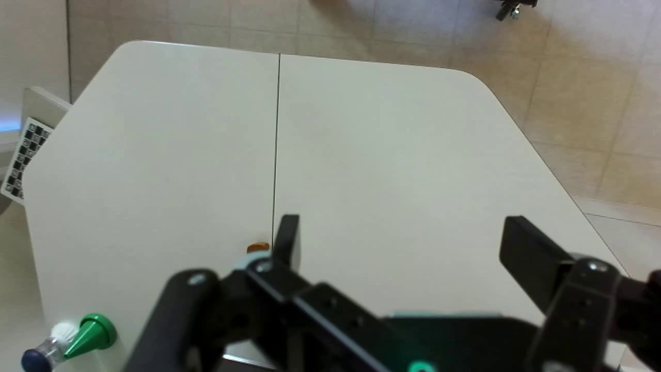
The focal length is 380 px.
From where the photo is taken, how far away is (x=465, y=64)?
1035 mm

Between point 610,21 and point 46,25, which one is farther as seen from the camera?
point 46,25

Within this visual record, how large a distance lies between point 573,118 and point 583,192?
211 millimetres

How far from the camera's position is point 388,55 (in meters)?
1.077

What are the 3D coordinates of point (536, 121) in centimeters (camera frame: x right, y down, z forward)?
(55.6, -18.0, 103.0)

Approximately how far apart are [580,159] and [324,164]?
2.877 feet

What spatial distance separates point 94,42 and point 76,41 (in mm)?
74

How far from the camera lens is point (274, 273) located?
11.2 cm

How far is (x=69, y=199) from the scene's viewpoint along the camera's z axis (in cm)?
61.0

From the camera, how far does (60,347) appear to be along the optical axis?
0.662 m

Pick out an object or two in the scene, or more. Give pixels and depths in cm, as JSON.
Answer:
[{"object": "dark-capped bottle", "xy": [38, 356], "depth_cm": 63.4}, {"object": "green cone", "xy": [92, 334], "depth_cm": 64.9}]

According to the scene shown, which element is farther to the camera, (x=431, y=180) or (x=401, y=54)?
(x=401, y=54)

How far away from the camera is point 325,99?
457mm

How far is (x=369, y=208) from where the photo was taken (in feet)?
1.585

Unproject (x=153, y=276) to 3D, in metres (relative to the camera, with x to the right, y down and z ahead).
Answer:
(-0.287, 0.143, 0.609)

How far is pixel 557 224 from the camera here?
42.6cm

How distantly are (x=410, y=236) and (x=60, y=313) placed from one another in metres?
0.657

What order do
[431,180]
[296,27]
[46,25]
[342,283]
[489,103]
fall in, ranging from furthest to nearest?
1. [46,25]
2. [296,27]
3. [342,283]
4. [431,180]
5. [489,103]
